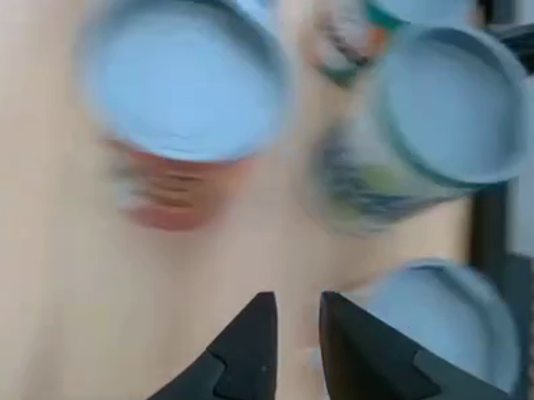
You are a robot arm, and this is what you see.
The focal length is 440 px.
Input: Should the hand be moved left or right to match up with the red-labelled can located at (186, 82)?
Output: Left
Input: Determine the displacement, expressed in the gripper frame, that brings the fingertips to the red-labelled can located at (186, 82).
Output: 33 mm to the left, 55 mm up and 53 mm forward
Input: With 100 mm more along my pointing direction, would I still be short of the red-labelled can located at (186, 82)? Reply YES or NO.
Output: NO
